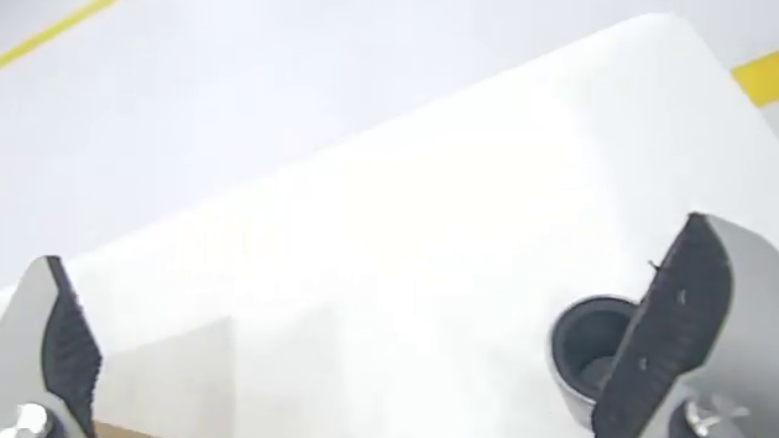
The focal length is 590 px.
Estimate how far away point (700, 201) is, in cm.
33.4
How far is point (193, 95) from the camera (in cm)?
182.7
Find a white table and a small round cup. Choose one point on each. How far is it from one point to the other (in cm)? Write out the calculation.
White table: pixel (406, 183), depth ≈ 42.8 cm
Small round cup: pixel (586, 348), depth ≈ 26.1 cm
Offset across the image ≈ 11.3 cm
Depth offset = 42.8 − 26.1 = 16.7 cm
Total distance = √(offset across the image² + depth offset²) = √(11.3² + 16.7²) = 20.2 cm
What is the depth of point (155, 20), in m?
2.166
